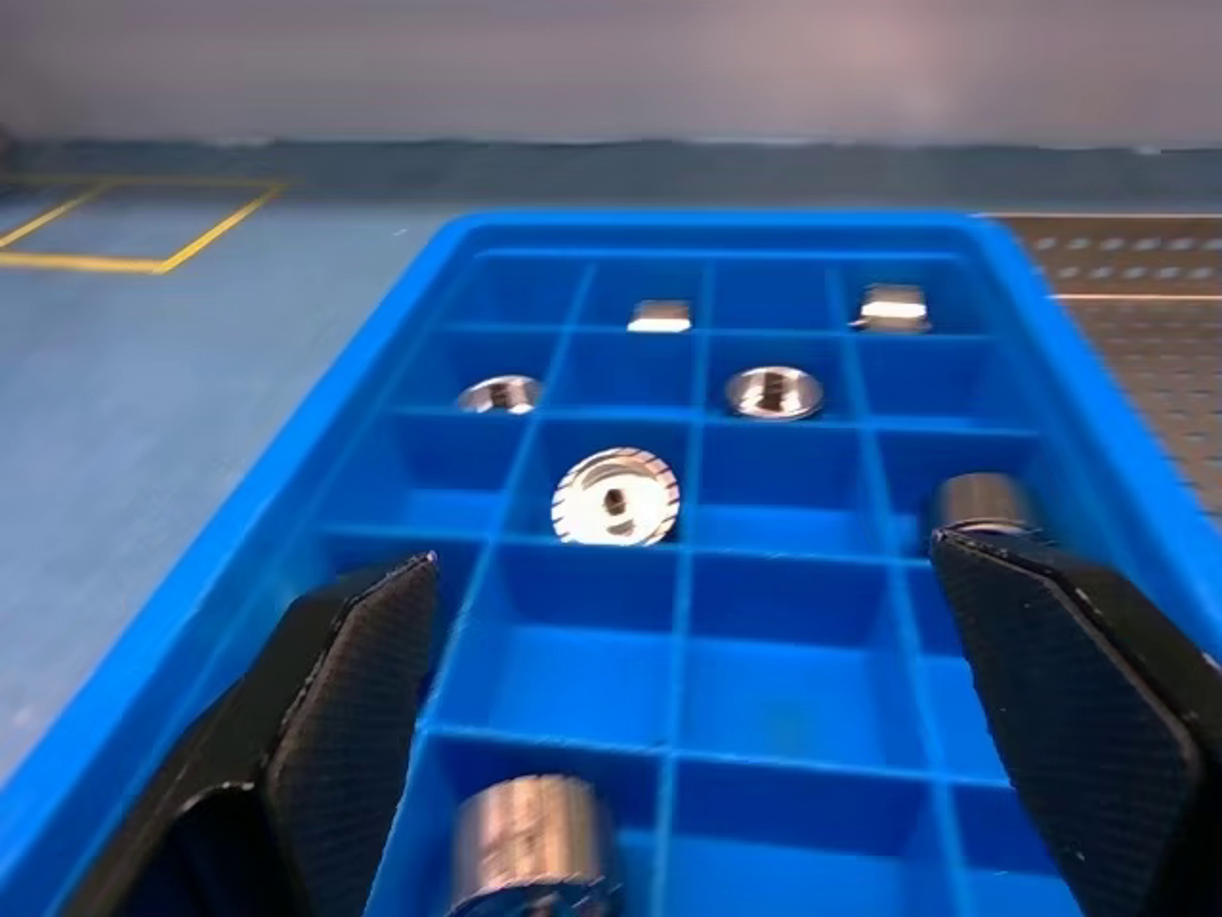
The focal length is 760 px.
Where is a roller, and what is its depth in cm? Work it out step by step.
Position in the image: (527, 841)
Endpoints: (455, 845), (610, 845)
Span in pixels = 610 − 455 = 155 px
Physical span ≈ 3.2 cm
Depth = focal length × physical span / span in pixels = 760 × 3.2 / 155 = 15.7 cm
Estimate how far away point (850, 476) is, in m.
0.244
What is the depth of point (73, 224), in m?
0.588
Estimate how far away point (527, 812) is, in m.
0.154
